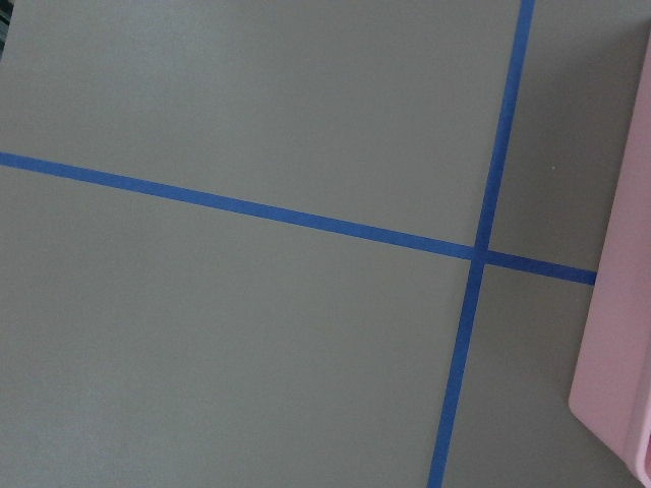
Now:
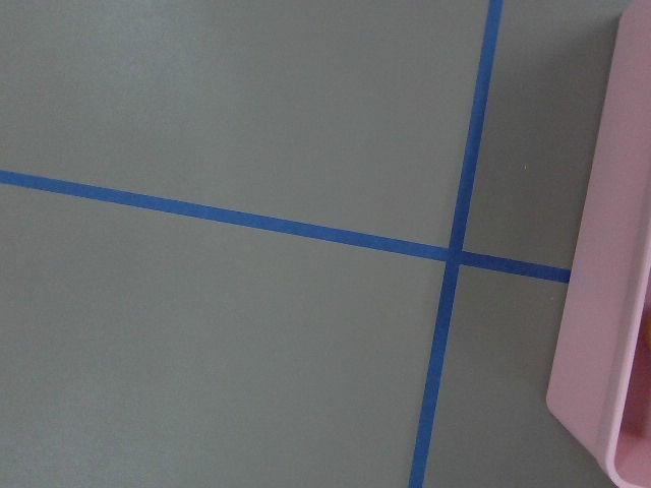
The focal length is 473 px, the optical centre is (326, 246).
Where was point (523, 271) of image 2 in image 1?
[548, 272]
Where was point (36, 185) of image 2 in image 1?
[62, 173]
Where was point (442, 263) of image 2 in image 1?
[467, 262]
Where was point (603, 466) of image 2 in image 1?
[632, 467]
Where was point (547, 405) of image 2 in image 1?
[570, 407]
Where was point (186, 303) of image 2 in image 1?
[210, 295]
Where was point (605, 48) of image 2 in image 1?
[637, 50]
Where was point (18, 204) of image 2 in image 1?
[44, 192]
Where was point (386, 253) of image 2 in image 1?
[410, 250]
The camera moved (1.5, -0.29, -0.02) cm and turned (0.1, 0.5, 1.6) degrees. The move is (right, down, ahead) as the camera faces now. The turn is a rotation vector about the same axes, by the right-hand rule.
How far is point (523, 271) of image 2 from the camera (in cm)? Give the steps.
Same point in image 1: (548, 272)
Lens distortion: small
Corrected for the turn = (548, 272) rotated by (-0.1, -0.5, -1.6) degrees = (544, 267)
Shift in x = 544 - 523 = 21 px
Pixels from centre = 544 - 326 = 218 px
Depth = (focal length · move right - pixels from centre · move ahead) / shift = (473 · 1.5 - 218 · (-0.02)) / 21 = (709.5 - (-4.36)) / 21 = 713.86 / 21 = 34.0 cm
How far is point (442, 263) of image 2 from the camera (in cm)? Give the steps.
Same point in image 1: (467, 262)
Lens distortion: small
Corrected for the turn = (467, 262) rotated by (-0.1, -0.5, -1.6) degrees = (463, 259)
Shift in x = 463 - 442 = 21 px
Pixels from centre = 463 - 326 = 137 px
Depth = (focal length · move right - pixels from centre · move ahead) / shift = (473 · 1.5 - 137 · (-0.02)) / 21 = (709.5 - (-2.74)) / 21 = 712.24 / 21 = 33.9 cm
